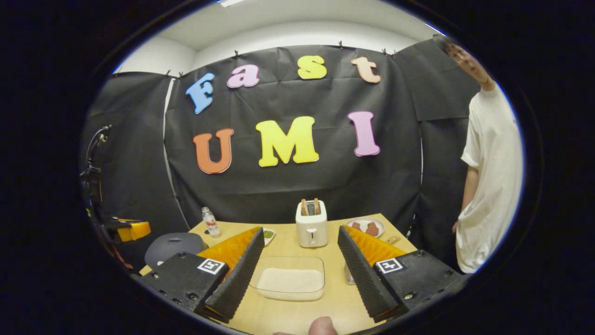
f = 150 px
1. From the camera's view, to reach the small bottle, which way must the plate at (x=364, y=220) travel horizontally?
Left.
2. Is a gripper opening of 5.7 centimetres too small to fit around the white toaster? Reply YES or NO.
YES.
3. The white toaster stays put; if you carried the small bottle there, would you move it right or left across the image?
Right.
